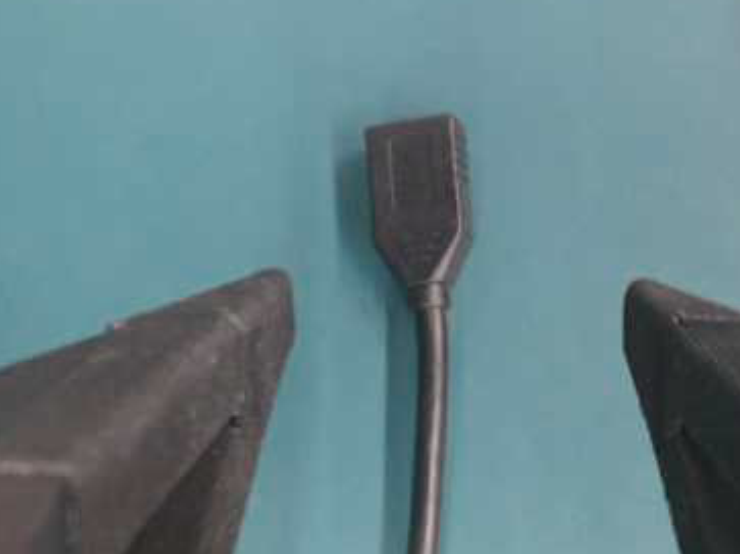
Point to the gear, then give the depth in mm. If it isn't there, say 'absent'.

absent

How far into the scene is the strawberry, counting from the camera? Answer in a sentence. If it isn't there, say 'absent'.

absent

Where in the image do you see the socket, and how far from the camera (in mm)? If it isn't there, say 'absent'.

(416, 198), 232 mm

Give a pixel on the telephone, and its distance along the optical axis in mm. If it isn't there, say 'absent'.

absent

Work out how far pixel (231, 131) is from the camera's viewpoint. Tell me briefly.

Roughly 267 mm.

